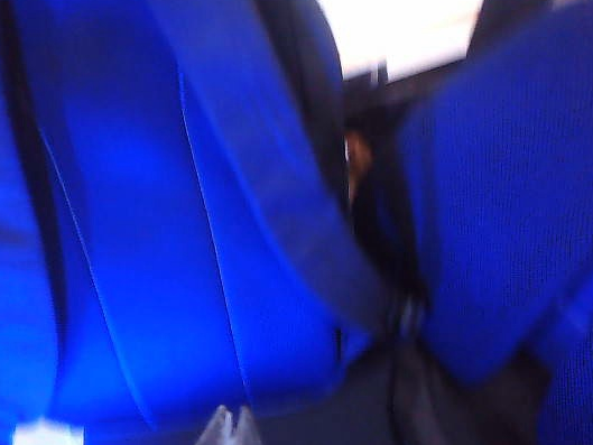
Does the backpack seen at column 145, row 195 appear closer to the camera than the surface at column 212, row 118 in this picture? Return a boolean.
False
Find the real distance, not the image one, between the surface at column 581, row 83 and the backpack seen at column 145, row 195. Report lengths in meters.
~0.301 meters.
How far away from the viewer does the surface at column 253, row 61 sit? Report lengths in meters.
~0.300 meters.
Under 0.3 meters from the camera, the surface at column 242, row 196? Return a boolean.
False
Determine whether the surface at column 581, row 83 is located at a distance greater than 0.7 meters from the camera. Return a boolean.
False
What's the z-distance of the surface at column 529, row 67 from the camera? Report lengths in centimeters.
~35.1 centimeters.
